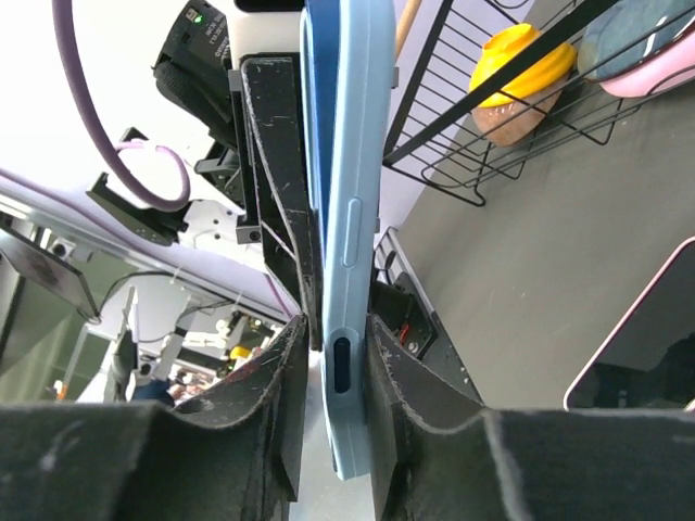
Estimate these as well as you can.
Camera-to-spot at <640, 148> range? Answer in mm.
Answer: 363
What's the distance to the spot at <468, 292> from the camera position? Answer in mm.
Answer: 520
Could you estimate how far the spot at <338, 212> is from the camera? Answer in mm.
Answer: 106
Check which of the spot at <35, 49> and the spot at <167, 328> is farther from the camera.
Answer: spot at <167, 328>
